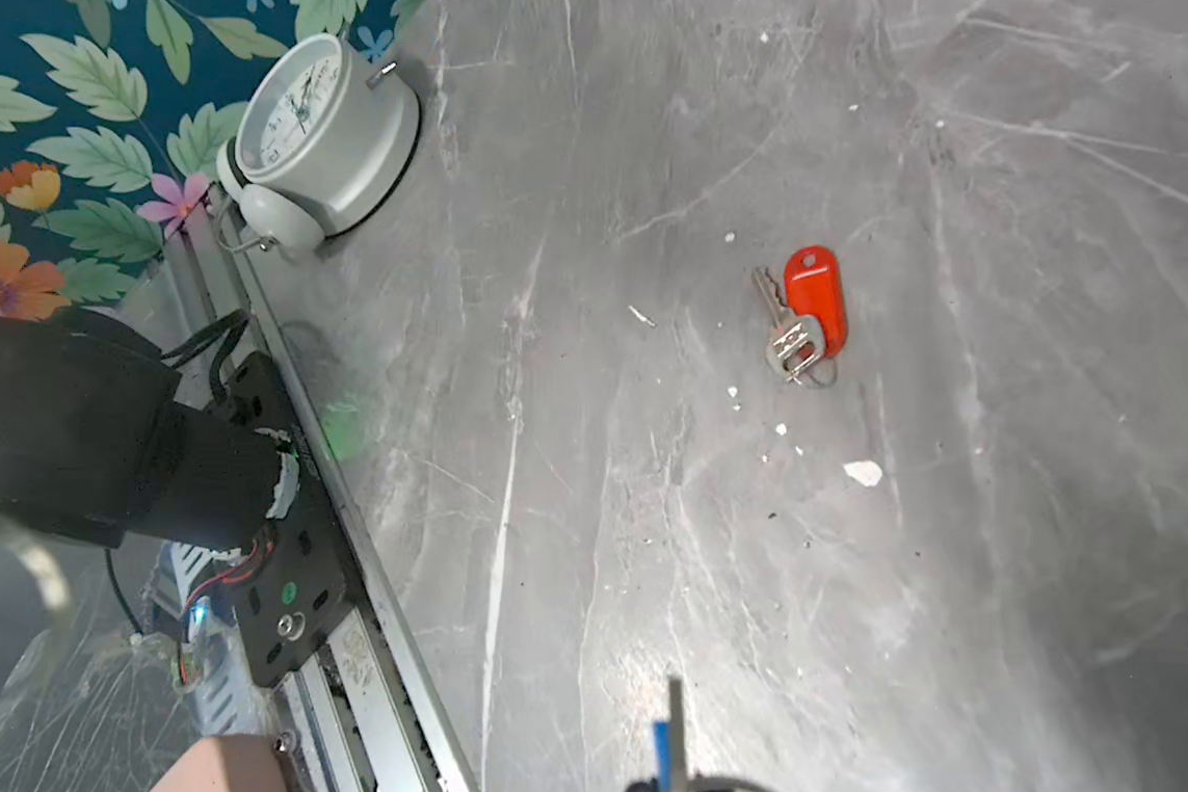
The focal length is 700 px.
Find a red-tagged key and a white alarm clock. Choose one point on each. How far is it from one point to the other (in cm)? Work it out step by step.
Red-tagged key: pixel (816, 296), depth ≈ 27.5 cm
White alarm clock: pixel (324, 140), depth ≈ 41.6 cm
Difference across the image ≈ 28.5 cm
Depth difference = 41.6 - 27.5 = 14.1 cm
Distance = sqrt(difference across the image^2 + depth difference^2) = sqrt(28.5^2 + 14.1^2) = 31.8 cm
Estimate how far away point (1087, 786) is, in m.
0.190
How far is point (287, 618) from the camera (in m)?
0.340
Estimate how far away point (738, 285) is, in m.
0.298
